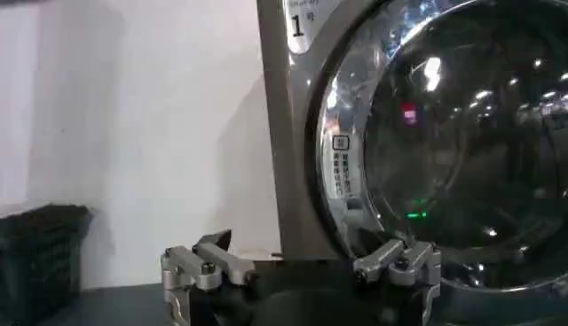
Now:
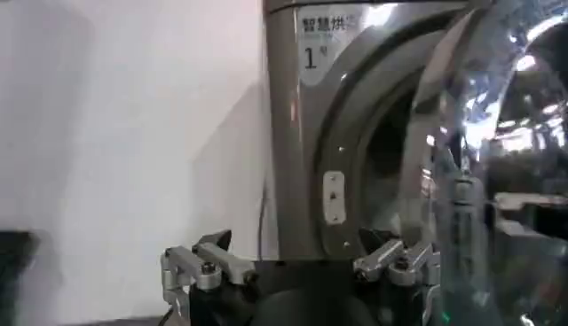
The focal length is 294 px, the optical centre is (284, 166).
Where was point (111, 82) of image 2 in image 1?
[140, 68]
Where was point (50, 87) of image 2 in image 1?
[89, 77]
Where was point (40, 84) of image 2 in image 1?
[81, 75]
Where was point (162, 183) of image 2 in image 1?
[192, 161]
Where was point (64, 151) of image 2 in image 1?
[105, 134]
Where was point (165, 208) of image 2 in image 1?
[195, 184]
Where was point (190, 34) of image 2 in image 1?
[209, 15]
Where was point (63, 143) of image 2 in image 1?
[104, 127]
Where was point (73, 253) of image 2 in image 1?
[120, 225]
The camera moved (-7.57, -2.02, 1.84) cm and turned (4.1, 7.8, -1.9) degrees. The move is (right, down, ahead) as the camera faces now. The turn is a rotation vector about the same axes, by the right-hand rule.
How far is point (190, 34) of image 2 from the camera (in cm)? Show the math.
Match in image 1: (209, 15)
Lens distortion: small
Without the rotation = (209, 15) rotated by (-4.1, -7.8, 1.9) degrees = (173, 32)
Parallax in x = 173 - 190 = -17 px
Pixels from centre = 173 - 284 = -111 px
Depth = (focal length * move right - pixels from centre * move ahead) / parallax = (294 * (-7.57) - (-111) * 1.84) / (-17) = (-2225.58 - (-204.24)) / (-17) = -2021.34 / (-17) = 118.9 cm
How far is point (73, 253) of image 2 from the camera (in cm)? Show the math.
Match in image 1: (120, 225)
Lens distortion: small
Without the rotation = (120, 225) rotated by (-4.1, -7.8, 1.9) degrees = (57, 247)
Parallax in x = 57 - 73 = -16 px
Pixels from centre = 57 - 284 = -227 px
Depth = (focal length * move right - pixels from centre * move ahead) / parallax = (294 * (-7.57) - (-227) * 1.84) / (-16) = (-2225.58 - (-417.68)) / (-16) = -1807.9 / (-16) = 113.0 cm
